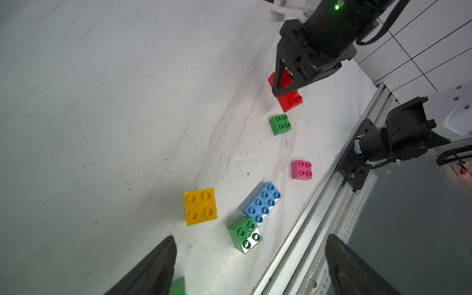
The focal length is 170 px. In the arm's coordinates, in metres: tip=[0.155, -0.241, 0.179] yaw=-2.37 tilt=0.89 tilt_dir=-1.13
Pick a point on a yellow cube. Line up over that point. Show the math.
Yellow cube: pixel (200, 203)
Where the gripper would land: (201, 225)
Gap right in the image ≈ -0.014 m
Gap up in the image ≈ 0.024 m
Image right, in the arm's axes = (cos(yaw), sin(yaw)) = (cos(-2.37), sin(-2.37)) = (-0.717, -0.697)
Image up, in the arm's axes = (-sin(yaw), cos(yaw)) = (0.697, -0.717)
Move = gap right × image right + gap up × image up = -0.014 × (-0.717, -0.697) + 0.024 × (0.697, -0.717) = (0.027, -0.007) m
New position = tip + move = (0.155, -0.241) + (0.027, -0.007) = (0.182, -0.248) m
Length of the move = √(0.027² + (-0.007)²) = 0.028 m
Lined up before the move (within 0.02 m)? 0.028 ≥ 0.02, so no
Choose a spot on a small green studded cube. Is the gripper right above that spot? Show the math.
Small green studded cube: pixel (279, 122)
Where the gripper would land: (201, 225)
Gap right in the image ≈ 0.128 m
Gap up in the image ≈ 0.167 m
Image right, in the arm's axes = (cos(yaw), sin(yaw)) = (cos(-2.37), sin(-2.37)) = (-0.717, -0.697)
Image up, in the arm's axes = (-sin(yaw), cos(yaw)) = (0.697, -0.717)
Move = gap right × image right + gap up × image up = 0.128 × (-0.717, -0.697) + 0.167 × (0.697, -0.717) = (0.025, -0.209) m
New position = tip + move = (0.155, -0.241) + (0.025, -0.209) = (0.180, -0.450) m
Length of the move = √(0.025² + (-0.209)²) = 0.210 m
Lined up (within 0.02 m)? 0.210 ≥ 0.02, so no
